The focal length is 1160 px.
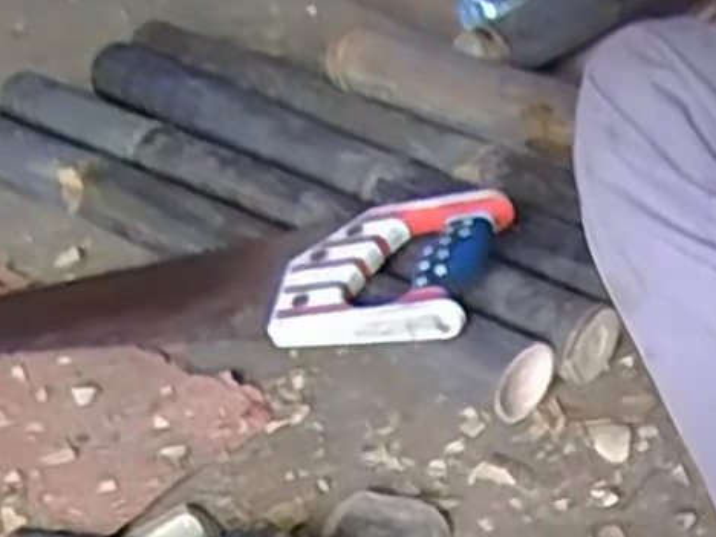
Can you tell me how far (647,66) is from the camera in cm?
48.9

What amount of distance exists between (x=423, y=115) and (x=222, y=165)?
0.159 meters

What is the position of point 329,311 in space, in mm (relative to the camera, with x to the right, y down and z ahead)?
(-16, 27, 726)

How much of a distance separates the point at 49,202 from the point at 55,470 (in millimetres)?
318

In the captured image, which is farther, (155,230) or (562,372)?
(155,230)

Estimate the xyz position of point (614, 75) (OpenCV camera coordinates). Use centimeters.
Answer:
(11.1, -8.4, 49.8)

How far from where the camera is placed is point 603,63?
504mm

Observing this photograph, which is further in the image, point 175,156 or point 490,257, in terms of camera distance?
point 175,156

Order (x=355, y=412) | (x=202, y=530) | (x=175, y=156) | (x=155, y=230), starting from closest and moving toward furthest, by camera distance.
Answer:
(x=202, y=530) → (x=355, y=412) → (x=155, y=230) → (x=175, y=156)

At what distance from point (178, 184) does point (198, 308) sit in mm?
168

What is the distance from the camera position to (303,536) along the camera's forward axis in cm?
66.0

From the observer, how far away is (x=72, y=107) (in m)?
1.063

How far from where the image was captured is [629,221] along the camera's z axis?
1.655 ft

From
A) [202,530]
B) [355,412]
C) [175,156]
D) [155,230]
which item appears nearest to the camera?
[202,530]

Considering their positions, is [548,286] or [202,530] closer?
[202,530]

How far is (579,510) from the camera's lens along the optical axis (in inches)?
25.51

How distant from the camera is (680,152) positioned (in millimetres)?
482

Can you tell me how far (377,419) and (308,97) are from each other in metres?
0.349

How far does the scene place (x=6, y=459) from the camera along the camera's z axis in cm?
74.2

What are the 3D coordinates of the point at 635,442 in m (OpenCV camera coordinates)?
(0.167, 0.105, 0.683)

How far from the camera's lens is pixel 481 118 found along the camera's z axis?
873mm

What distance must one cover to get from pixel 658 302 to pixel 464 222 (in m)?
0.247

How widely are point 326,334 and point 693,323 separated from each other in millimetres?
285
